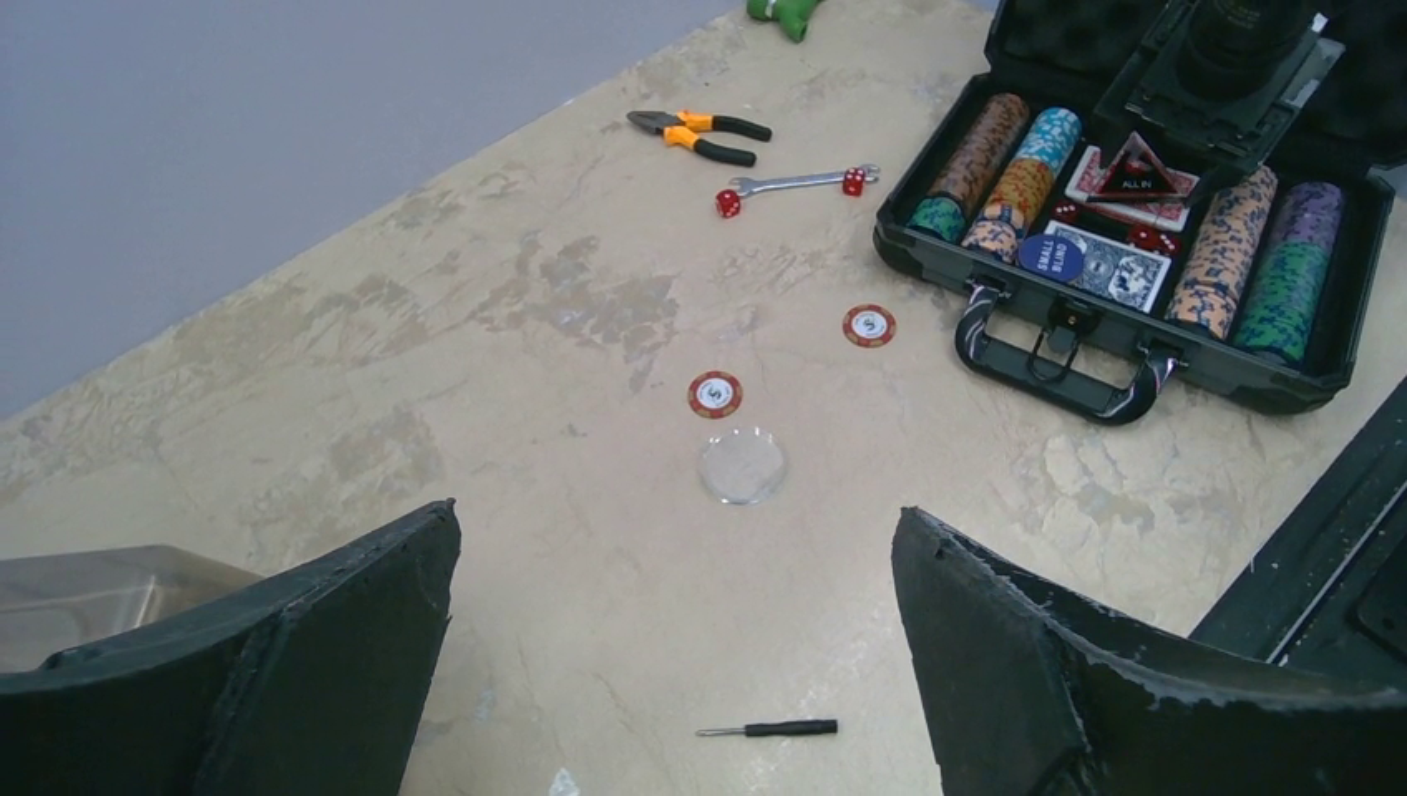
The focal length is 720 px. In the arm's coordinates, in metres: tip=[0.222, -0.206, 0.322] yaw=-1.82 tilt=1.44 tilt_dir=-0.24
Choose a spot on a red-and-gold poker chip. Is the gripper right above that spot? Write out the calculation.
Red-and-gold poker chip: pixel (715, 390)
Going straight down, the gripper lands at: (758, 751)
Error right in the image ≈ -0.023 m
Error up in the image ≈ 0.244 m
Image right, in the arm's axes = (cos(yaw), sin(yaw)) = (cos(-1.82), sin(-1.82)) = (-0.247, -0.969)
Image up, in the arm's axes = (-sin(yaw), cos(yaw)) = (0.969, -0.247)
Move = error right × image right + error up × image up = -0.023 × (-0.247, -0.969) + 0.244 × (0.969, -0.247) = (0.242, -0.038) m
Target = tip + move = (0.222, -0.206) + (0.242, -0.038) = (0.464, -0.244) m
Length of the move = √(0.242² + (-0.038)²) = 0.245 m
Lined up (within 0.02 m)? 0.245 ≥ 0.02, so no
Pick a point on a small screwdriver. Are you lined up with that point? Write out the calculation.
Small screwdriver: pixel (813, 725)
Going straight down, the gripper lands at: (758, 751)
Error right in the image ≈ 0.031 m
Error up in the image ≈ 0.012 m
Image right, in the arm's axes = (cos(yaw), sin(yaw)) = (cos(-1.82), sin(-1.82)) = (-0.247, -0.969)
Image up, in the arm's axes = (-sin(yaw), cos(yaw)) = (0.969, -0.247)
Move = error right × image right + error up × image up = 0.031 × (-0.247, -0.969) + 0.012 × (0.969, -0.247) = (0.004, -0.033) m
Target = tip + move = (0.222, -0.206) + (0.004, -0.033) = (0.226, -0.239) m
Length of the move = √(0.004² + (-0.033)²) = 0.033 m
Lined up (within 0.02 m)? 0.033 ≥ 0.02, so no
